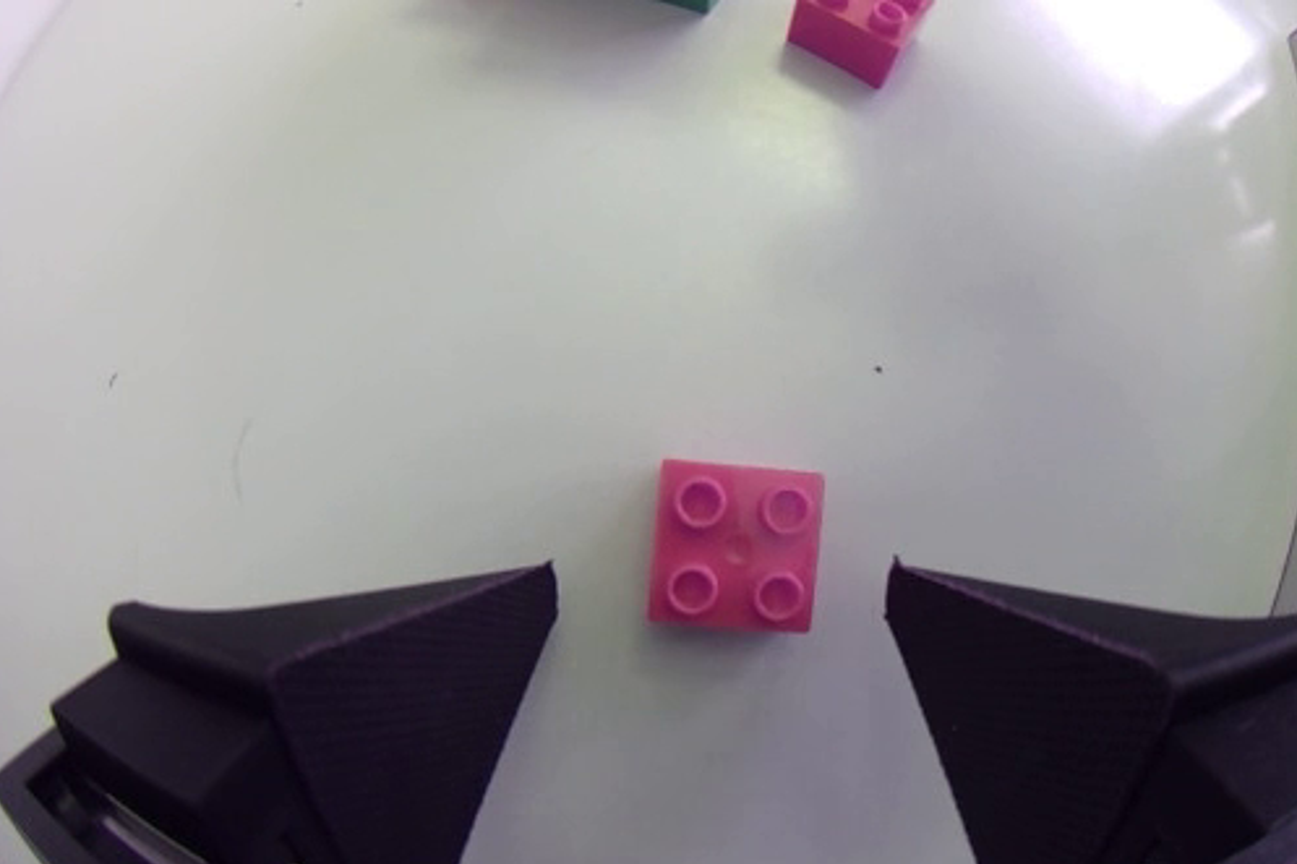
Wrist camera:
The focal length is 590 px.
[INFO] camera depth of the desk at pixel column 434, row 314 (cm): 12.9
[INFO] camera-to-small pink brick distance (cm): 10.8
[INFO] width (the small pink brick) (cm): 3.1
